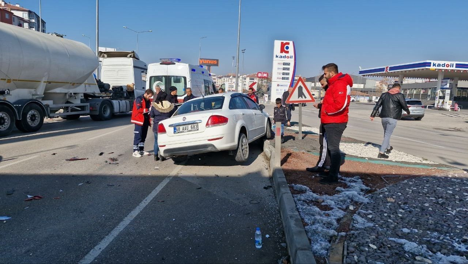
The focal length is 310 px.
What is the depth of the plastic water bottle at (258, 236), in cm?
349.2
